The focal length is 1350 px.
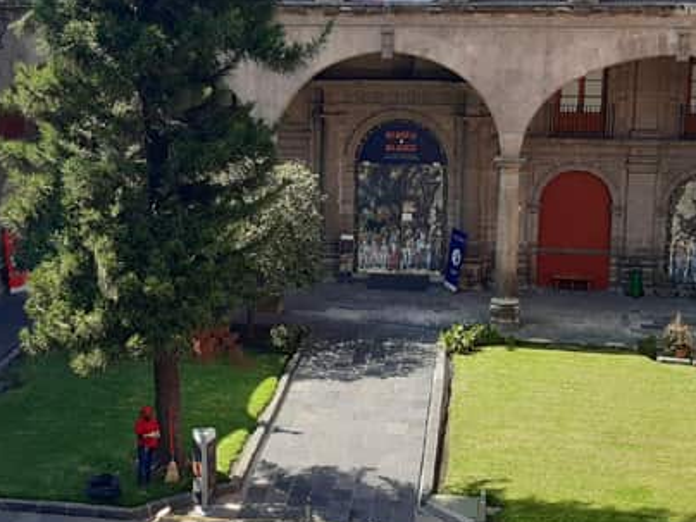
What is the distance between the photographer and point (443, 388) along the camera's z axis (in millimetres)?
26745

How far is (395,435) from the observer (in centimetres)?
2458

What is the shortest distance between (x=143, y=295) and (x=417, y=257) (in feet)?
51.3

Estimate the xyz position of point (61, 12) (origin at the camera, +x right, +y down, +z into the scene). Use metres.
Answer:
(-4.34, -3.76, 20.20)

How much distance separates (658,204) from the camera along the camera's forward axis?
112 feet

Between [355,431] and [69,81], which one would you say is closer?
[69,81]

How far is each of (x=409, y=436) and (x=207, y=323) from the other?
5.45 metres

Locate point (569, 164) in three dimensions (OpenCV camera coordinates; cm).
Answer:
(546, -240, 3422)

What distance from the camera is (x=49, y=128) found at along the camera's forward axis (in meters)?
20.6

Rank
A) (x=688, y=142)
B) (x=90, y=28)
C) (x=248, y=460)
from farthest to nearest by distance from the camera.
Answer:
1. (x=688, y=142)
2. (x=248, y=460)
3. (x=90, y=28)

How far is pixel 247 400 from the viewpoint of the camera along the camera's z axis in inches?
1035

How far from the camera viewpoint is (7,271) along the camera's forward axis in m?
33.3

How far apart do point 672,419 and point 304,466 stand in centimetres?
707

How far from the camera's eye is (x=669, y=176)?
111ft

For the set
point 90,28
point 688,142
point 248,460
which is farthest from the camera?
point 688,142

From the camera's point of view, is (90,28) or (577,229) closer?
(90,28)

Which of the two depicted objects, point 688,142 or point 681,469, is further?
point 688,142

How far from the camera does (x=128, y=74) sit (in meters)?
19.8

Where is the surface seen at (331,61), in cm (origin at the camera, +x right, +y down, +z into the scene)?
(-38, -445, 3020)

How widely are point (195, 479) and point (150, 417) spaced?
1.37 metres

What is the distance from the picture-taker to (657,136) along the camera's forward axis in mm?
33626

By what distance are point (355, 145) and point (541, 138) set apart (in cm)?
462

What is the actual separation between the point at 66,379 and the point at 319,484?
7177mm
